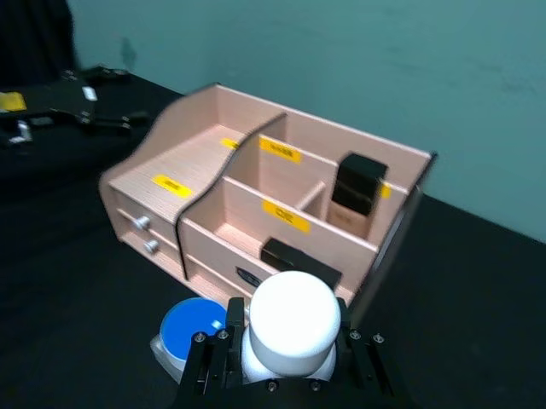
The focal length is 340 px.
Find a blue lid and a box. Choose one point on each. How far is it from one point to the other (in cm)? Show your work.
Blue lid: pixel (192, 315), depth ≈ 26.6 cm
Box: pixel (232, 172), depth ≈ 33.6 cm
Gap across the image ≈ 12.3 cm
Depth gap = 33.6 − 26.6 = 7.0 cm
Total distance = √(gap across the image² + depth gap²) = √(12.3² + 7.0²) = 14.2 cm
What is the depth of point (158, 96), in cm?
72.6
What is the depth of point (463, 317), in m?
0.336
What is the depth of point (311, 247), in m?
0.302
